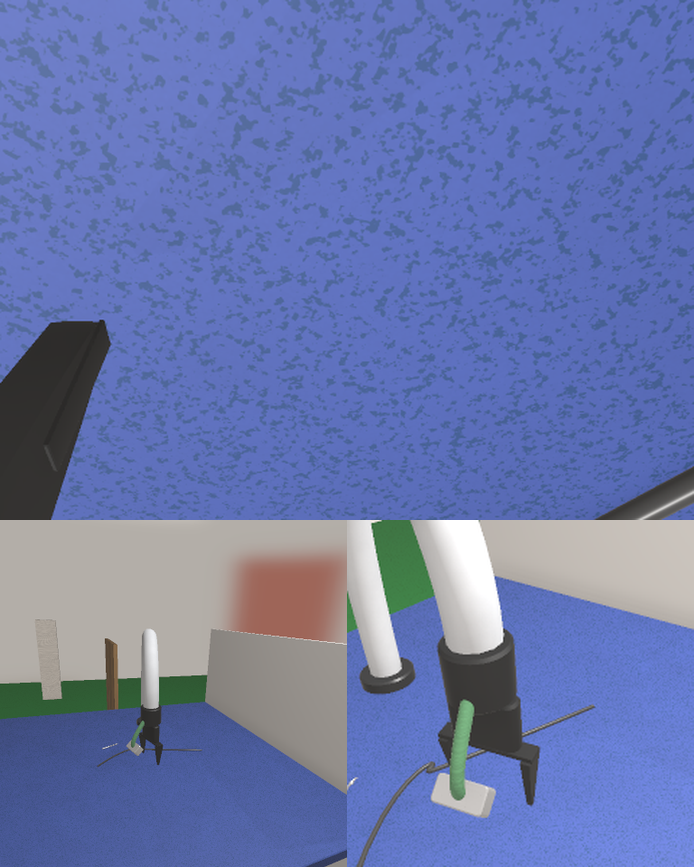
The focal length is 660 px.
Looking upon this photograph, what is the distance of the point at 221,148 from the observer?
0.083 m

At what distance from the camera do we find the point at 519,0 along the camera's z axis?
74mm

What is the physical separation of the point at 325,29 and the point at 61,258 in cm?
5.0

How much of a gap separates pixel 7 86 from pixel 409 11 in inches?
1.88

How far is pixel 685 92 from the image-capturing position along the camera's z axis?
8.2cm

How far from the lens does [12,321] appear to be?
100 millimetres

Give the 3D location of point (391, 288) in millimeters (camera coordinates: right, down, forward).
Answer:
(7, 4, 100)

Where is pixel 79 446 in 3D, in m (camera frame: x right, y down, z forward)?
(-0.050, 0.035, 0.122)

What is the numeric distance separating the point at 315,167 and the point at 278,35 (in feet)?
0.059

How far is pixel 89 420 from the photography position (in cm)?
11.7

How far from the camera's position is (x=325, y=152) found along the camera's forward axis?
85mm

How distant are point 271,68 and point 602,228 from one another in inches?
2.06

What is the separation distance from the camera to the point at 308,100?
0.080 meters

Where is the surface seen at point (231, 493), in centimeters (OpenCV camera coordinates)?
(-2.4, 4.8, 13.4)

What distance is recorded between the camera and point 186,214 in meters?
0.090

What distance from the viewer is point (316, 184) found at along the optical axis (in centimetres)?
8.8
